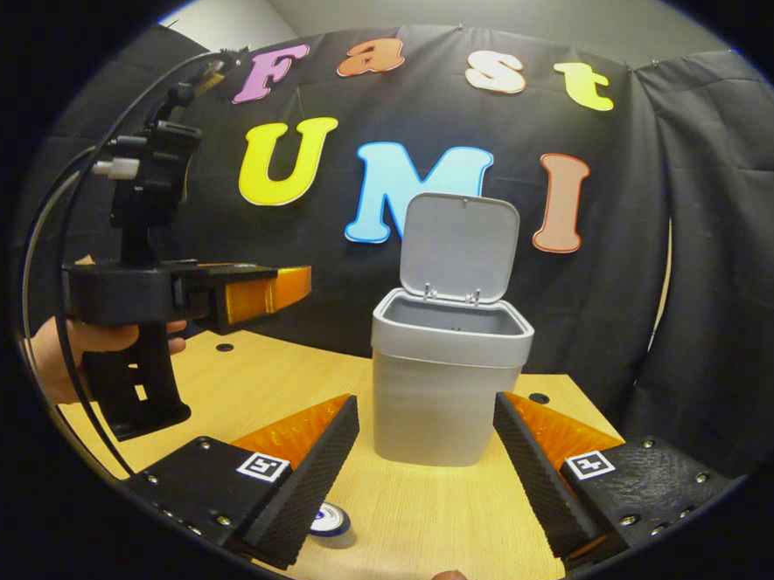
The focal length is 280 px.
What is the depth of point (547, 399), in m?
0.592
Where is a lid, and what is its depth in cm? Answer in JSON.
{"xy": [460, 226], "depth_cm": 44.5}
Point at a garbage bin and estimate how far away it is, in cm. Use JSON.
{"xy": [476, 322], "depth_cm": 48.8}
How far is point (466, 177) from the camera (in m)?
0.625
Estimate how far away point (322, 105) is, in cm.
61.0
